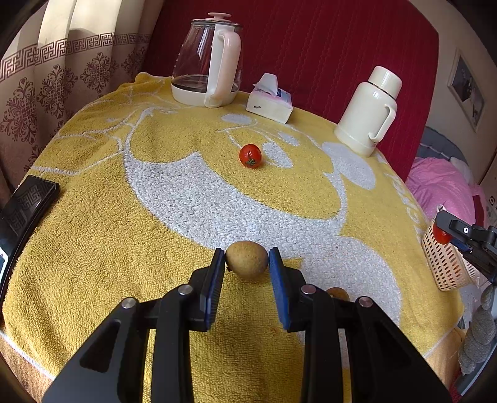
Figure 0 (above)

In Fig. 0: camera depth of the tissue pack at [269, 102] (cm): 35
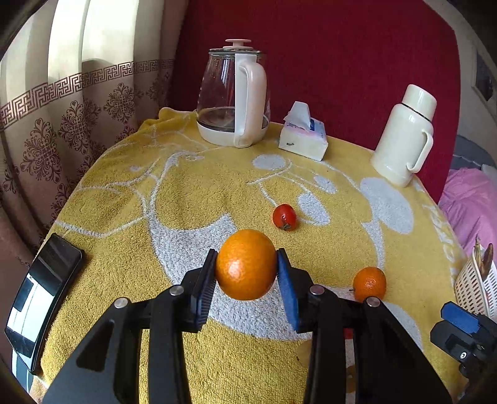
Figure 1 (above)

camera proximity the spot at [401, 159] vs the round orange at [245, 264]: round orange at [245, 264]
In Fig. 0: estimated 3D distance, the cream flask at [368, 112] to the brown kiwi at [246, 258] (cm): 46
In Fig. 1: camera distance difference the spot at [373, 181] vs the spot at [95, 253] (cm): 18
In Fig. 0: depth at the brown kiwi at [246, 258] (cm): 12
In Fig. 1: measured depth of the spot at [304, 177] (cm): 29
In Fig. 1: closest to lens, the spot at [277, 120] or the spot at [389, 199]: spot at [389, 199]
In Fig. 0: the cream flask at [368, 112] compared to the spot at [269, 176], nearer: spot at [269, 176]
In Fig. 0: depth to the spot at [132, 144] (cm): 20
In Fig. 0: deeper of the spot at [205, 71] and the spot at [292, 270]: spot at [205, 71]
